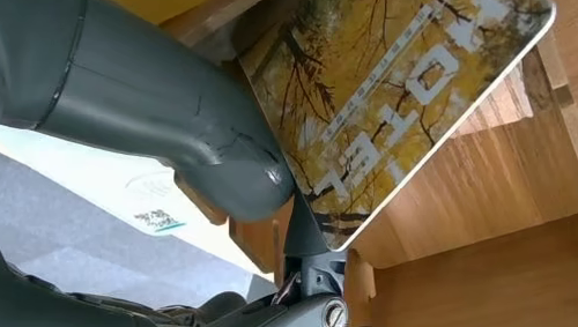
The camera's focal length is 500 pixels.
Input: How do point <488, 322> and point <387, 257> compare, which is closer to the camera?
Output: point <488, 322>
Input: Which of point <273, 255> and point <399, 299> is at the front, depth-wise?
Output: point <273, 255>
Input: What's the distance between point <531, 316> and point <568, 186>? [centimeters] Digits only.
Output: 5.3
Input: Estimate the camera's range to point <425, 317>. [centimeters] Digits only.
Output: 21.5
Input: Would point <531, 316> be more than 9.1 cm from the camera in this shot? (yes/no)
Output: yes
